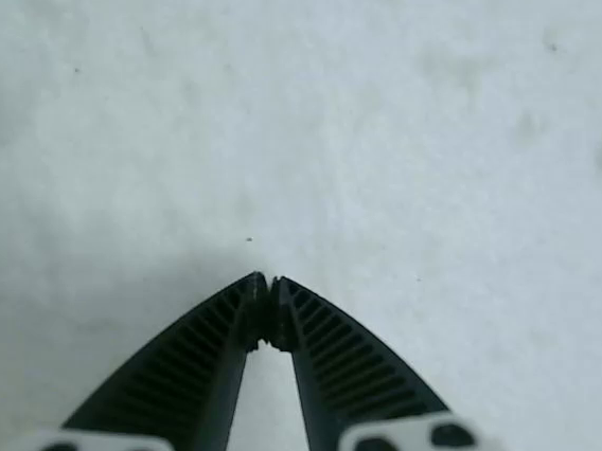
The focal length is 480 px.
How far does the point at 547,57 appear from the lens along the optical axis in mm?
151

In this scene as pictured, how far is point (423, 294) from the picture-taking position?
14.1cm

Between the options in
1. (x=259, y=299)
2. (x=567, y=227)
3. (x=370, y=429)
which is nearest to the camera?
(x=370, y=429)

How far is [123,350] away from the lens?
124 millimetres

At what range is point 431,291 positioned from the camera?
0.142 metres

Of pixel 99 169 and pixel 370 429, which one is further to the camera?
pixel 99 169

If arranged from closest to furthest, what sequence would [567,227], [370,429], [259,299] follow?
[370,429], [259,299], [567,227]

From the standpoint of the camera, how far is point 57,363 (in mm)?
121

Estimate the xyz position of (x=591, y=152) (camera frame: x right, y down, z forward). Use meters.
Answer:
(0.091, -0.023, 0.153)

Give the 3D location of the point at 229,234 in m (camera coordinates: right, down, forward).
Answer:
(-0.019, 0.002, 0.130)

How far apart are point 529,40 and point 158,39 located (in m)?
0.110

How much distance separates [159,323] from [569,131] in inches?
5.30

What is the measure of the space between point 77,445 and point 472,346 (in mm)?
110

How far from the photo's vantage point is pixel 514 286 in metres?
0.147

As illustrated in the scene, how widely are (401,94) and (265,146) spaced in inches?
1.69

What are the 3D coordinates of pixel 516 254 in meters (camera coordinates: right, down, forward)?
(0.065, 0.009, 0.147)

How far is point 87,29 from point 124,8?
11mm

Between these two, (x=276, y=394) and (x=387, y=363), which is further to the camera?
(x=276, y=394)

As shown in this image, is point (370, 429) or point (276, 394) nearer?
point (370, 429)

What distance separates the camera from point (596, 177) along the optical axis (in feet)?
0.502

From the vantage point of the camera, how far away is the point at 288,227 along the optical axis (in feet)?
0.438

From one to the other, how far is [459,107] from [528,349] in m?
0.076

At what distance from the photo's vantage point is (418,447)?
2.93 inches
